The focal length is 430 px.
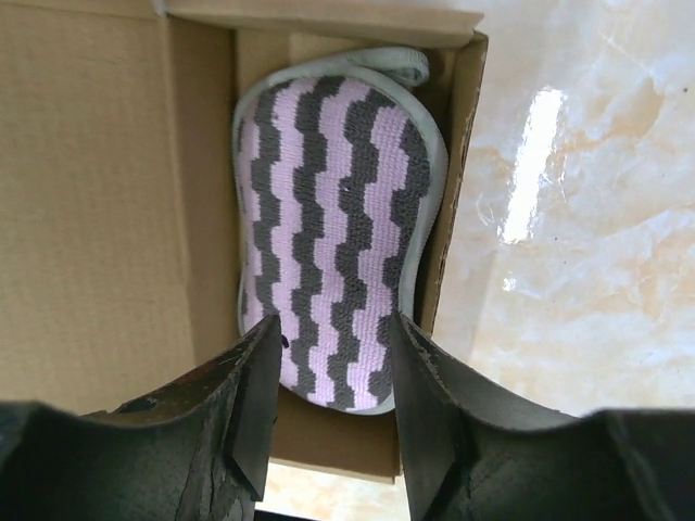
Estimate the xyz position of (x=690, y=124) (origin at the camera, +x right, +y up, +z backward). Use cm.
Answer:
(13.1, 5.4, -16.1)

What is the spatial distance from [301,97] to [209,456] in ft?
0.38

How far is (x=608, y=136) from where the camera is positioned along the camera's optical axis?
166mm

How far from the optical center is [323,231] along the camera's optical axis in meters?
0.16

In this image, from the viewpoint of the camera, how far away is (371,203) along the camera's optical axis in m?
0.15

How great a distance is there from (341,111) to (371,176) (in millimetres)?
24

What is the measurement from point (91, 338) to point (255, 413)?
87mm

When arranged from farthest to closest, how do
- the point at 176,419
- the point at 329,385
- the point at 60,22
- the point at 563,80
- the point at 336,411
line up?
the point at 336,411 > the point at 329,385 > the point at 563,80 > the point at 60,22 > the point at 176,419

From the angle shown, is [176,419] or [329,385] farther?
[329,385]

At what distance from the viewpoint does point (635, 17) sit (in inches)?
5.86

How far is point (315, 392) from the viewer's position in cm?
19.3

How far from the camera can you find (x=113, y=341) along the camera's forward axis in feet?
0.52

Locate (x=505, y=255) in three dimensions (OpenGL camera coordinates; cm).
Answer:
(7.2, 0.4, -19.2)

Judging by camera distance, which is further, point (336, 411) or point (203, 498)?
point (336, 411)

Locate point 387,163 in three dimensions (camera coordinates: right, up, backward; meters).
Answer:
(0.013, 0.034, -0.143)

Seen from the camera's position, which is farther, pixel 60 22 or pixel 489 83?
pixel 489 83

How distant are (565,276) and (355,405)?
111 mm

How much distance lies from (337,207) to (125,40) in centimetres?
8.3

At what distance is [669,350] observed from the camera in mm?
203

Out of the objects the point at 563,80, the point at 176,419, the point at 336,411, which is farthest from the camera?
the point at 336,411

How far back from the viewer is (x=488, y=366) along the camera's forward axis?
219 mm

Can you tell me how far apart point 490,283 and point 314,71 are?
0.12 meters

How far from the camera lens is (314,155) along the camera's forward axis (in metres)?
0.15
